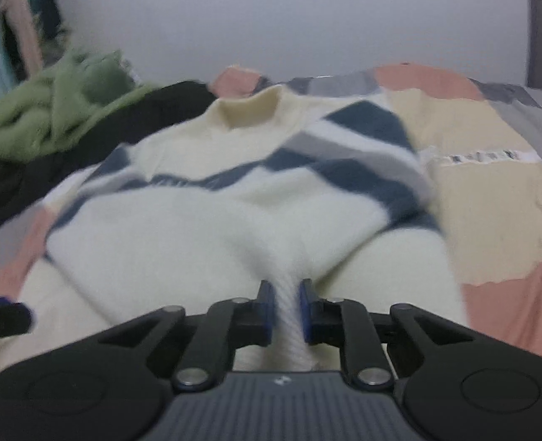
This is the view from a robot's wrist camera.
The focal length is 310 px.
Prompt: Distance of the spot at pixel (357, 225) from the lens?
[A] 22.6 cm
[B] 15.2 cm
Response: A

Prompt: Let me know the depth of the spot at pixel (388, 45).
[A] 199.2 cm
[B] 137.5 cm
Response: B

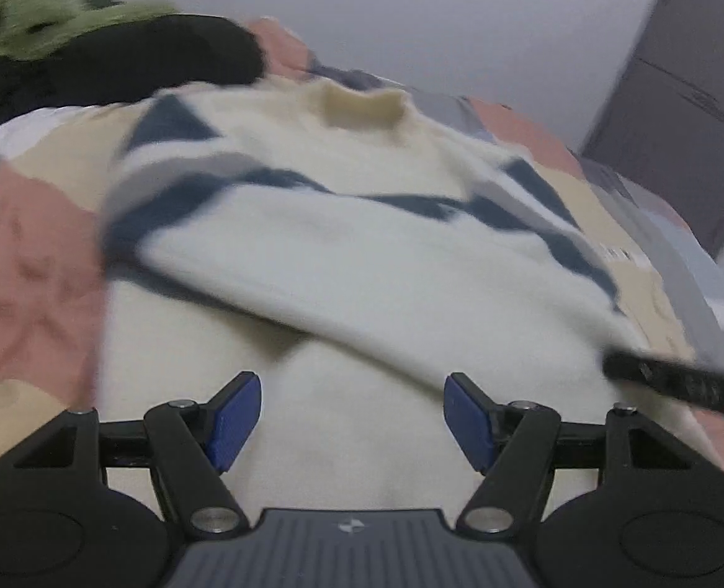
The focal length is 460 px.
Prompt: Distance of the cream sweater at pixel (386, 270) from the lens?
[A] 14.8 cm
[B] 28.1 cm
Response: B

Prompt: Let me know the depth of the spot at pixel (563, 235).
[A] 206.8 cm
[B] 119.1 cm
[C] 39.5 cm
[D] 68.6 cm
Response: C

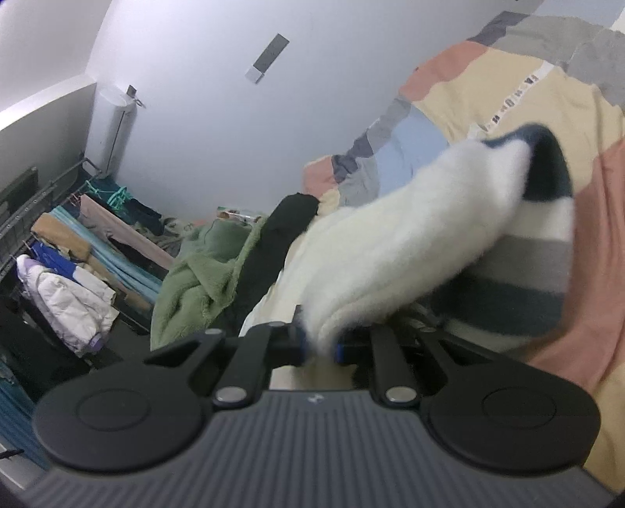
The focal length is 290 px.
Prompt: Distance of the fluffy cream sweater at pixel (410, 250) from the lens?
[A] 3.4 cm
[B] 5.8 cm
[C] 2.0 cm
[D] 9.9 cm
Response: D

Prompt: Let me know the depth of the patchwork bed at pixel (547, 106).
[A] 24.7 cm
[B] 46.3 cm
Response: A

